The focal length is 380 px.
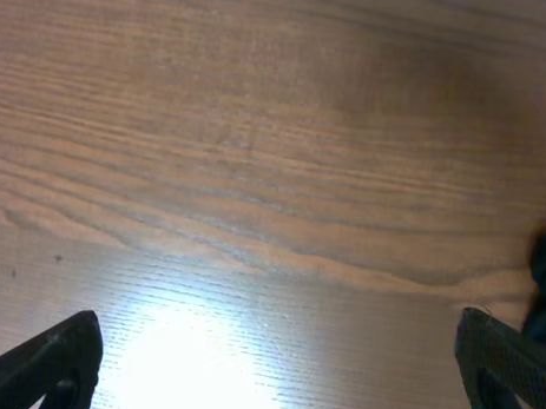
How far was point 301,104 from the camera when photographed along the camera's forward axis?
285mm

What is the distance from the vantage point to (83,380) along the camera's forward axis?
0.088 m

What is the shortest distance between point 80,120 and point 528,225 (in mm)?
346

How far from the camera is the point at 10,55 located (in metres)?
0.295

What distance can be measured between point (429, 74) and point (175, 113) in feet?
0.630

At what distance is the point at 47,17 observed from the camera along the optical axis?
29.3cm

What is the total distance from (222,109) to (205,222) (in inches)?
3.39

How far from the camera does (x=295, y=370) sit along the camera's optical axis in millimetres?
289

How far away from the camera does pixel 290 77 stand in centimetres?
28.5

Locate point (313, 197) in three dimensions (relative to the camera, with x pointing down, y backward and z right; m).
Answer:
(-0.005, -0.286, 0.030)

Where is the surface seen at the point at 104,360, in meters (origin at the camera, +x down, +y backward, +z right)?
(0.120, -0.295, -0.130)

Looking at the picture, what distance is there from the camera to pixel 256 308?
11.39 inches

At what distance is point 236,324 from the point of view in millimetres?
290

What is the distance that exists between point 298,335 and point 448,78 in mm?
221

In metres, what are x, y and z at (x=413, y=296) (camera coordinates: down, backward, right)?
(0.068, -0.283, 0.104)

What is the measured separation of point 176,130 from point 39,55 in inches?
4.84

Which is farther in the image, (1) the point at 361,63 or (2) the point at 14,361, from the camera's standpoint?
(1) the point at 361,63

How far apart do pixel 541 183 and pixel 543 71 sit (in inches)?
3.23

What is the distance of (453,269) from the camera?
0.924ft

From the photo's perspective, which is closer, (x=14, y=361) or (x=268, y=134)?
(x=14, y=361)
